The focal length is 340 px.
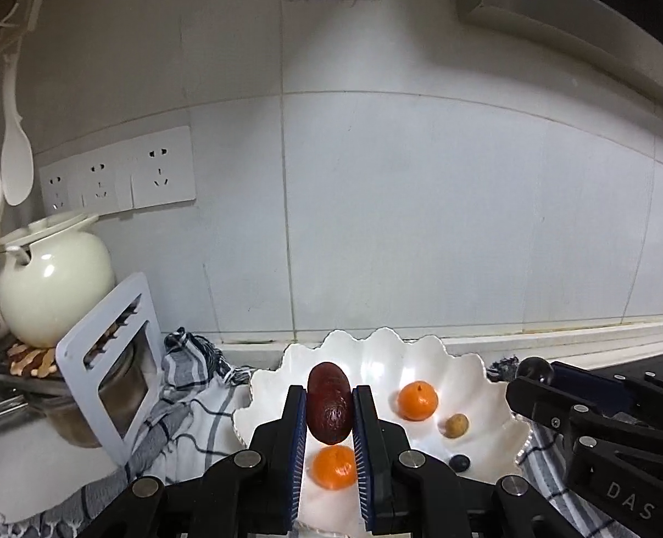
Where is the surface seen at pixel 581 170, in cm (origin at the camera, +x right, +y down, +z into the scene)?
(34.7, -15.0, 36.3)

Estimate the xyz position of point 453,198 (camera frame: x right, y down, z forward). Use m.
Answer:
(0.146, -0.087, 0.383)

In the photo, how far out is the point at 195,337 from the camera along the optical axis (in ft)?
1.411

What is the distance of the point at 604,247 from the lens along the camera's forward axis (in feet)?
1.324

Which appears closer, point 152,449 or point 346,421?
point 346,421

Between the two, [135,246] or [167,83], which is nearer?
[167,83]

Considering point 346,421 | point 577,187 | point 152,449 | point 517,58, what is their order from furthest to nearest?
point 577,187, point 517,58, point 152,449, point 346,421

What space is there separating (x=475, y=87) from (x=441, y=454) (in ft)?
1.362

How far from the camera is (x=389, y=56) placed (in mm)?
322

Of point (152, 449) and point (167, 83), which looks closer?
point (152, 449)

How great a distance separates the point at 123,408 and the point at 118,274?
186 millimetres

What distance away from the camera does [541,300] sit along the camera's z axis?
0.435 meters

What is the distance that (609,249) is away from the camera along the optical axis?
1.327 ft

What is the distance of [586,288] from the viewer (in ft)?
1.408

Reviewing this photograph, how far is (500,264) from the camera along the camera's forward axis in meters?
0.413

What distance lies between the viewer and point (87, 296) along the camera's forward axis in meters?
0.288

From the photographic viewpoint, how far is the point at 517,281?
424 mm

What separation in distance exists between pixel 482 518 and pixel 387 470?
0.089 ft

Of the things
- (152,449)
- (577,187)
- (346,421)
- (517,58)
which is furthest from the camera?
(577,187)

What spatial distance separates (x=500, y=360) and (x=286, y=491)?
472mm

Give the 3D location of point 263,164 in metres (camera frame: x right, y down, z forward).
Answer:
(-0.075, -0.120, 0.365)

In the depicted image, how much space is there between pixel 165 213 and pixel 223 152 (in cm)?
10.5

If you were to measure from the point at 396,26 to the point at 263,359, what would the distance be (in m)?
0.453
